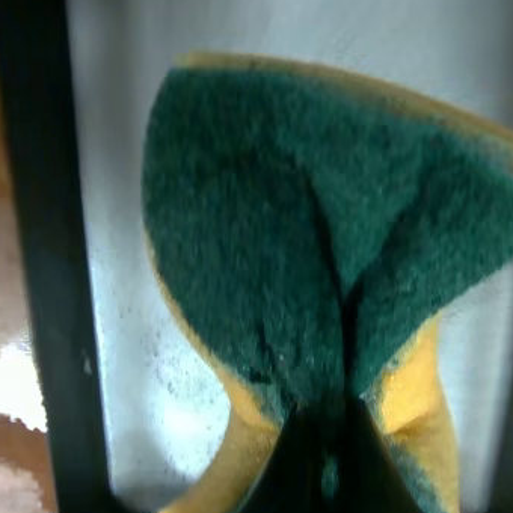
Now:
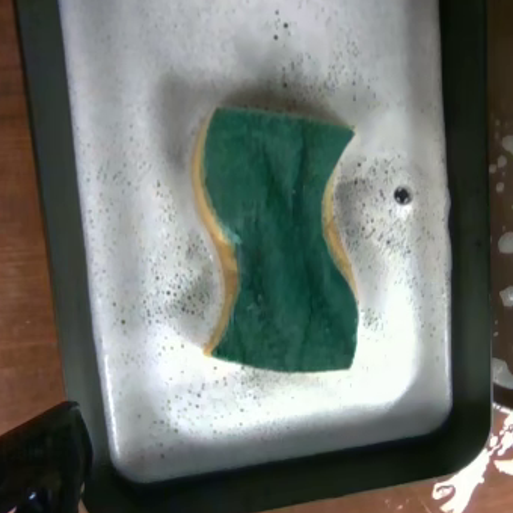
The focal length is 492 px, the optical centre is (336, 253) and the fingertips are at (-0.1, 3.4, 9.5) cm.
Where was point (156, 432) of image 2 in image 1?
[155, 475]
